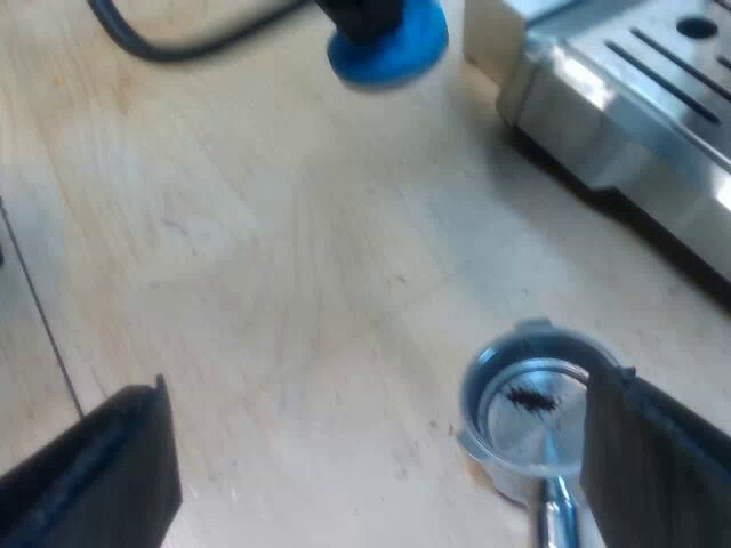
1. What distance separates the point at (263, 247) from the point at (462, 129)? Give it in centimetres.
~12.5 centimeters
2. What distance separates the point at (61, 309) from the point at (603, 323)? Give it in centimetres.
~24.3 centimeters
3. What distance separates the point at (525, 362) from the point at (556, 478)? Give it in centimetres.
~4.6 centimeters
4. How far does the camera sit from the point at (345, 336)? Give it in centimetres.
~30.4 centimeters
